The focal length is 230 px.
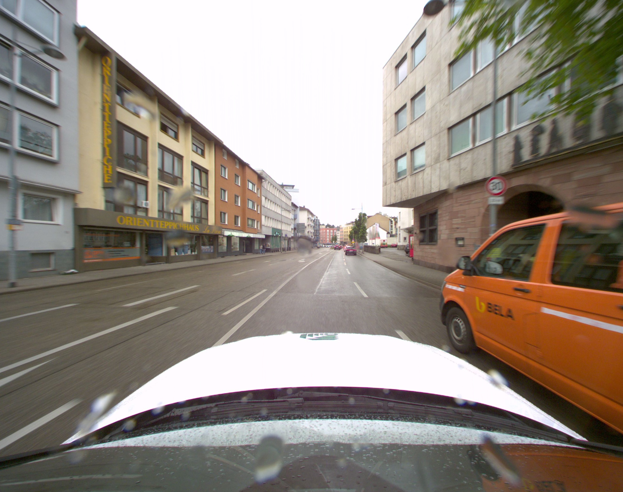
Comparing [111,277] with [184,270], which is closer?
[111,277]

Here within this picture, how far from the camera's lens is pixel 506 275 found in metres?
2.62

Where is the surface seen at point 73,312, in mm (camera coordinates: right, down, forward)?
(-5717, 1591, 5496)

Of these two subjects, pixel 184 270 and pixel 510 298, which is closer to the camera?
pixel 510 298

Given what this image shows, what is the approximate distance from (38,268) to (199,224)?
12925mm

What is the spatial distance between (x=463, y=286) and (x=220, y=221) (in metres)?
27.3

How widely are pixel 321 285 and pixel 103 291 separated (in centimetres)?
796

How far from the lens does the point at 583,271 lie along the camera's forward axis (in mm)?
1860

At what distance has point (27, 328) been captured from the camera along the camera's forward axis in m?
4.54

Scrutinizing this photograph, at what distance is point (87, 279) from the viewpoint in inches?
440

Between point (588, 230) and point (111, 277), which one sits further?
point (111, 277)

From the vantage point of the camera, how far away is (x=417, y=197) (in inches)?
579

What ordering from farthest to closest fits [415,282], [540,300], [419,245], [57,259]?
[419,245] → [57,259] → [415,282] → [540,300]

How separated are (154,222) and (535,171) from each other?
21367 millimetres

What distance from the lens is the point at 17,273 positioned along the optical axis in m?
10.2

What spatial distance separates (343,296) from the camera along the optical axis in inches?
286

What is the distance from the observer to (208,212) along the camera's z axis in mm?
24993

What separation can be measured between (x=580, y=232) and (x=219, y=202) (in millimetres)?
28830

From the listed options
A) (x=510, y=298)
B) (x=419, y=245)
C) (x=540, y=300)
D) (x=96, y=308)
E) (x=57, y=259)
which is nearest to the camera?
(x=540, y=300)

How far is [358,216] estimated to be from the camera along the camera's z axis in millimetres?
50399

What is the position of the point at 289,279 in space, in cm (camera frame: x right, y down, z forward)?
(-123, 158, 1086)

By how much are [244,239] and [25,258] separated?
2690 cm

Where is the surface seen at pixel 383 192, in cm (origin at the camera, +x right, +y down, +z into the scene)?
(531, -404, 1816)
